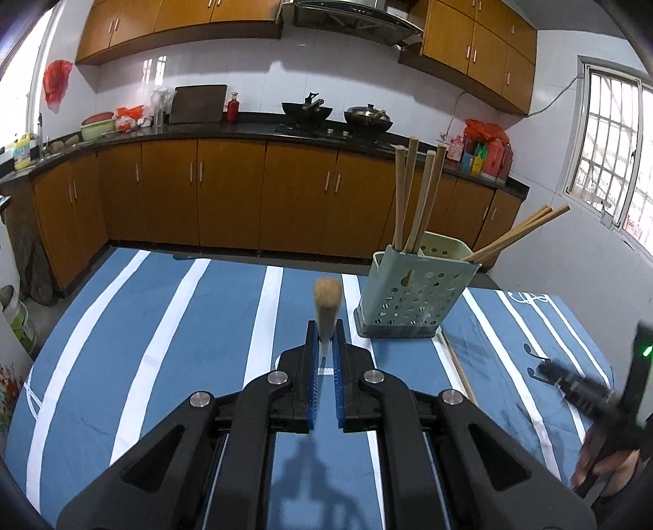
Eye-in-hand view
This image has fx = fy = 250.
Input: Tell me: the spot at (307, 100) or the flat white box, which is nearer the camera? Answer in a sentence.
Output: I'd need a view that shows the flat white box, and this one doesn't.
Input: depth of the spot at (413, 86)
Answer in a sentence.
Output: From the lens, the spot at (413, 86) is about 1.52 metres away.
Input: Where in the image can you see a green holder?
Output: (412, 292)
